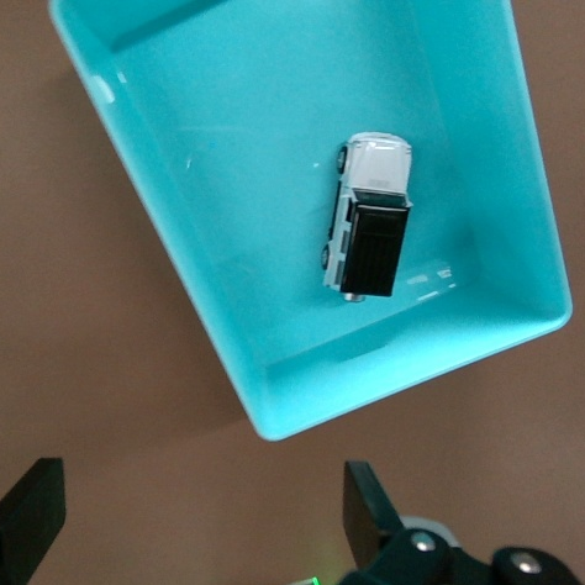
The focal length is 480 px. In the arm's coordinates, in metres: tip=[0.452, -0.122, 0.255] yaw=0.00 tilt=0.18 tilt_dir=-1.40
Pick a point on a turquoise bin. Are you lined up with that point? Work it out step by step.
Turquoise bin: at (227, 101)
Going straight down, the gripper lands at: (213, 293)
Error right in the picture ≈ 0.014 m
Error up in the picture ≈ 0.144 m
Picture right, in the arm's axes = (cos(yaw), sin(yaw)) = (cos(0.00), sin(0.00)) = (1.000, 0.000)
Picture up, in the arm's axes = (-sin(yaw), cos(yaw)) = (0.000, 1.000)
Move = error right × picture right + error up × picture up = 0.014 × (1.000, 0.000) + 0.144 × (0.000, 1.000) = (0.014, 0.144) m
New position = tip + move = (0.452, -0.122) + (0.014, 0.144) = (0.466, 0.022) m
Distance to move = √(0.014² + 0.144²) = 0.145 m
Lined up (within 0.02 m)? 0.145 ≥ 0.02, so no
